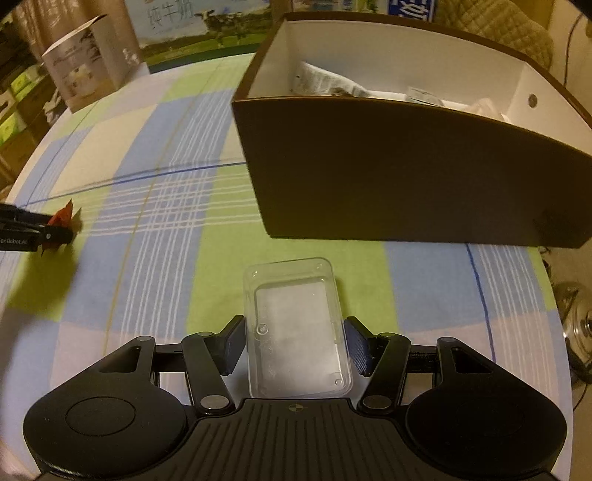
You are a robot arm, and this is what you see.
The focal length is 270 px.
Q1. does pixel column 479, row 154 sit further than 260 millimeters away from the lens
A1. no

Q2. Quick one: pixel column 529, row 220 nearer the lens than pixel column 532, row 249?
A2. yes

Q3. Report the depth difference of pixel column 184, row 241 with respect to pixel column 432, row 171. In millimetres, please.
A3. 84 millimeters

Q4. Determine the distance from pixel column 246, row 96 to pixel column 432, row 171. In millimetres, please.
A4. 109 millimeters

Q5. Report the depth value at pixel column 246, row 96. In millimetres, please.
A5. 124 millimeters

Q6. Q: distance between pixel column 184, row 241 and pixel column 532, row 249 (millimetres)?
A6. 319 millimeters

